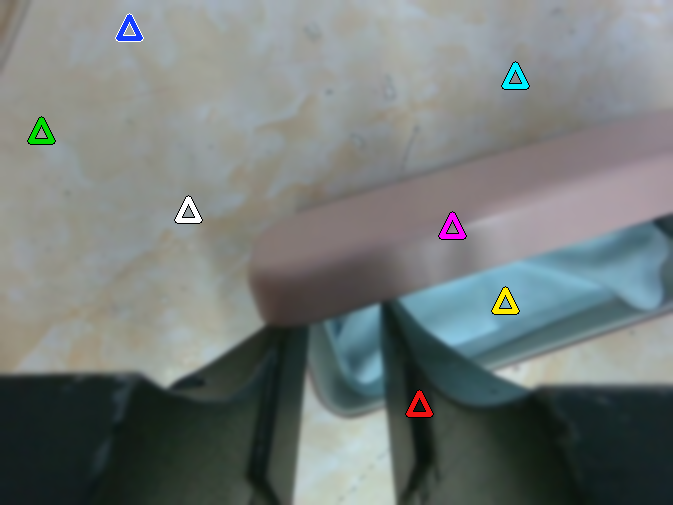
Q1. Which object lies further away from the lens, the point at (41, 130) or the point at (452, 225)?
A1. the point at (41, 130)

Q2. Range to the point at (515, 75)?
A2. about 172 millimetres

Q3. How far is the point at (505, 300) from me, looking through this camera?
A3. about 172 millimetres

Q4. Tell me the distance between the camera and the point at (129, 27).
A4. about 161 millimetres

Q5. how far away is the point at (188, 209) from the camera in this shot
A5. about 167 millimetres

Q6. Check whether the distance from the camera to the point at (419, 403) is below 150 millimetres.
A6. yes

